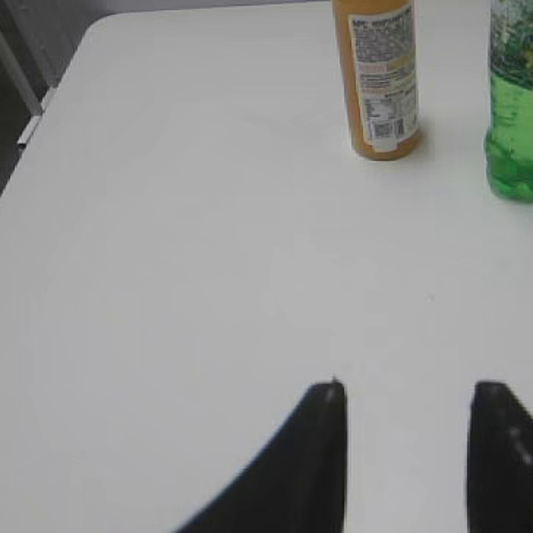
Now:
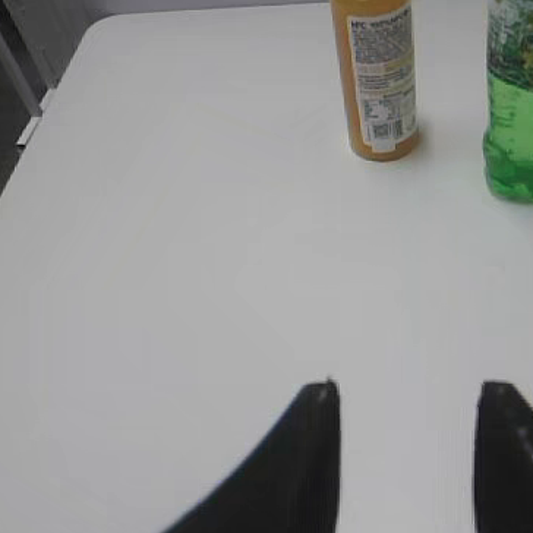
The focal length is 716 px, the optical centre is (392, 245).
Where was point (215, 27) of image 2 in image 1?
[217, 26]
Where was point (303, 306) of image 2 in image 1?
[304, 306]
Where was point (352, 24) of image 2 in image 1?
[353, 22]
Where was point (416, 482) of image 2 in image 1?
[418, 482]
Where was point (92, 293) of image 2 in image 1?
[93, 293]
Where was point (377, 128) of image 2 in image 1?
[378, 127]
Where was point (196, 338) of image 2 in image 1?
[197, 338]
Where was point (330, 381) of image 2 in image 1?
[336, 381]
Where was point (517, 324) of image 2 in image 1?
[519, 324]
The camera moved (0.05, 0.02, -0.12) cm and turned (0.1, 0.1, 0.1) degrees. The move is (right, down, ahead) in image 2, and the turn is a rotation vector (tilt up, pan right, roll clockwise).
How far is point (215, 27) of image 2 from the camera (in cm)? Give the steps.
In image 1: (217, 26)
Lens distortion: small
With the camera's turn undone = (217, 26) rotated by (-0.1, -0.1, -0.1) degrees = (215, 28)
Parallax in y = 28 - 27 = 1 px, too small to triangulate
Estimated depth ~ 65.2 cm
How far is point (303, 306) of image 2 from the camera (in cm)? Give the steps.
In image 1: (304, 306)
Lens distortion: small
With the camera's turn undone = (304, 306) rotated by (-0.1, -0.1, -0.1) degrees = (303, 307)
Parallax in y = 307 - 306 = 1 px, too small to triangulate
Estimated depth ~ 43.1 cm
